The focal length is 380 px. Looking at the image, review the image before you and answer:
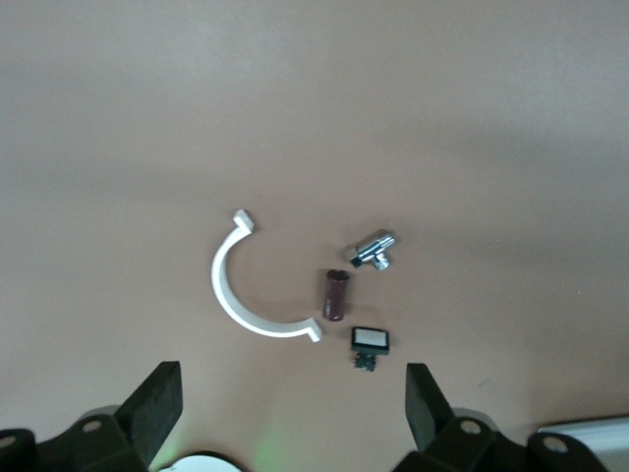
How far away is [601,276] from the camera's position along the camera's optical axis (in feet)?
1.511

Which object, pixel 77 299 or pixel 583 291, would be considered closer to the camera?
pixel 583 291

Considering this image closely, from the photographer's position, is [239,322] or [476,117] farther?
[239,322]

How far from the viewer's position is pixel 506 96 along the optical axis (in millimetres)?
397

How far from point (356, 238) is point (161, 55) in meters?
0.302

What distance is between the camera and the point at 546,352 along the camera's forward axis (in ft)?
1.667

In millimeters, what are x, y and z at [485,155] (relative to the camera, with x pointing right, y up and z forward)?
(186, 94, 421)

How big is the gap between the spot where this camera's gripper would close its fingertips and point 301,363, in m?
0.407

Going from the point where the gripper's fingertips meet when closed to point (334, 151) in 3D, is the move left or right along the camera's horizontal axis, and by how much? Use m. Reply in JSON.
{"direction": "right", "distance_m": 0.030}

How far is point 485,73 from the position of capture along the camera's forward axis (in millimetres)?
390

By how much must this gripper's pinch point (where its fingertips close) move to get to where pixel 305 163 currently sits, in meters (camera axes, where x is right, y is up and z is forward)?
(-0.004, 0.151, 0.280)

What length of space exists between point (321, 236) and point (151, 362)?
34.0 centimetres

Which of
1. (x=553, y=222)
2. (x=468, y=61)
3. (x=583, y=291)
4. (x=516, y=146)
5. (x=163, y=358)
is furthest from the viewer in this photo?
(x=163, y=358)

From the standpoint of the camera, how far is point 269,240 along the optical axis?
19.12 inches

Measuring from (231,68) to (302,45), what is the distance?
8.1cm

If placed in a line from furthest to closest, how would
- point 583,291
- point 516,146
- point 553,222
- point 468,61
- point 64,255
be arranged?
point 64,255 > point 583,291 > point 553,222 > point 516,146 > point 468,61

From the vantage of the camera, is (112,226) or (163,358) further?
(163,358)

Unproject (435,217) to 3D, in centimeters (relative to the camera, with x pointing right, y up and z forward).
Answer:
(14.1, 2.7, 45.3)

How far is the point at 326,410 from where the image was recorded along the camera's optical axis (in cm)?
58.3

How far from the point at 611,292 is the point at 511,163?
0.216 meters

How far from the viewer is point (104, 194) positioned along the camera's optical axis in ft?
1.586

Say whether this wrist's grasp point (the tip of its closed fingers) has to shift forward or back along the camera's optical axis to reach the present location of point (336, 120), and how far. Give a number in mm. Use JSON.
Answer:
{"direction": "forward", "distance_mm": 259}

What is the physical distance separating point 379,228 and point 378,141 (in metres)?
0.104

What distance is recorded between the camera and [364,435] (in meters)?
0.595

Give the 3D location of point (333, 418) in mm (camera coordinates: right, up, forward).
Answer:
(25, -276, 588)

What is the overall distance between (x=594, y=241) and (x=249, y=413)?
537 mm

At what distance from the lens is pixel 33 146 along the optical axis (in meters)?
0.468
